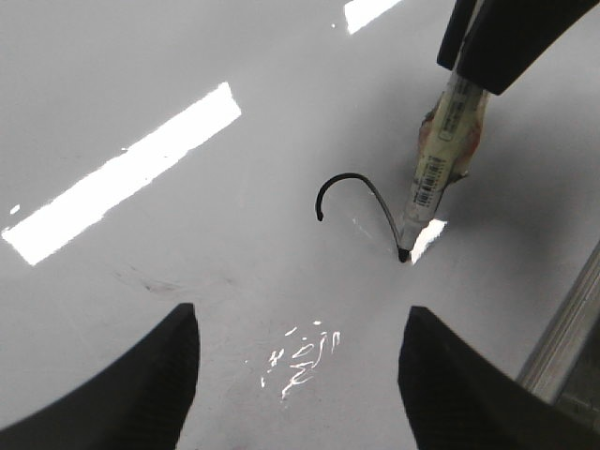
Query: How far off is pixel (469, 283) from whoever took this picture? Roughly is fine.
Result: Around 23 cm.
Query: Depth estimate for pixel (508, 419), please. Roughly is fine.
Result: Around 7 cm.
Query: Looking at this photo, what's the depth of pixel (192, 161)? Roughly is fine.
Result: Around 22 cm.
